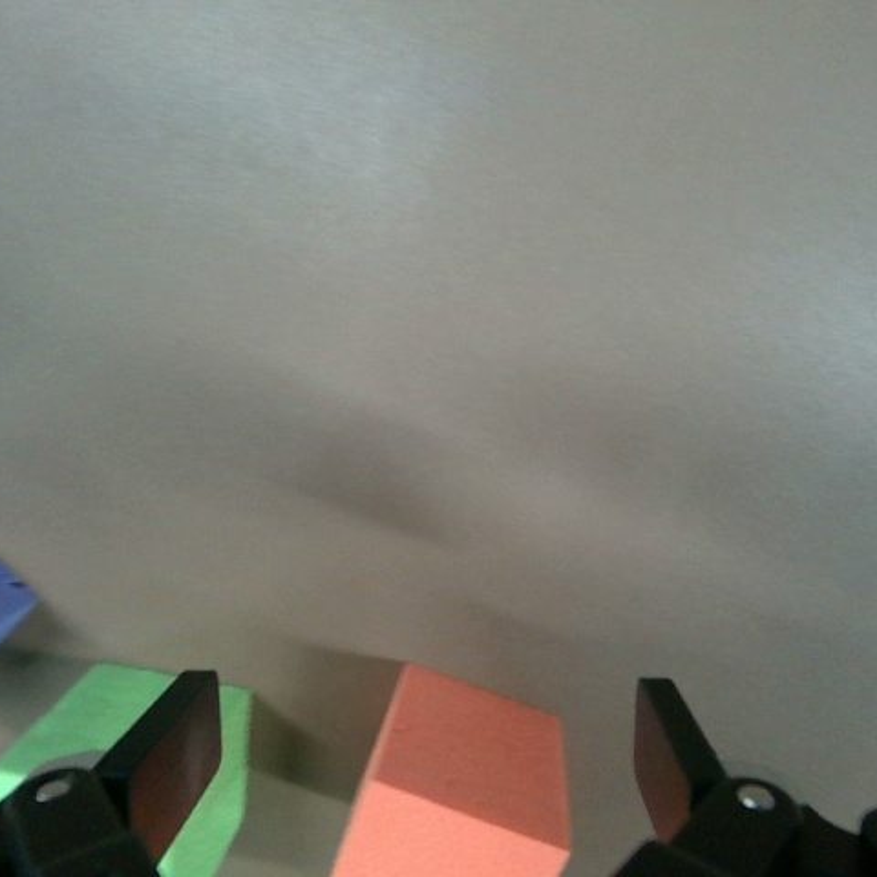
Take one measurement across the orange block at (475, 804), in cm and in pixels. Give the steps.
True size: about 6.2 cm
Edges: (367, 768), (570, 836)
Apparent size = sqrt((570 - 367)^2 + (836 - 768)^2) = 214 px
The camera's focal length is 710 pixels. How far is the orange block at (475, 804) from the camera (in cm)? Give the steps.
Depth = focal length * true size / apparent size = 710 * 6.2 / 214 = 20.6 cm
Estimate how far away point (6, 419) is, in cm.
24.2
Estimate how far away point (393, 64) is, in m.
0.205
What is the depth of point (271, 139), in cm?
21.2
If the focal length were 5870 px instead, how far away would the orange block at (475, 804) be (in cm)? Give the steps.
Depth = focal length * true size / apparent size = 5870 * 6.2 / 214 = 170.1 cm
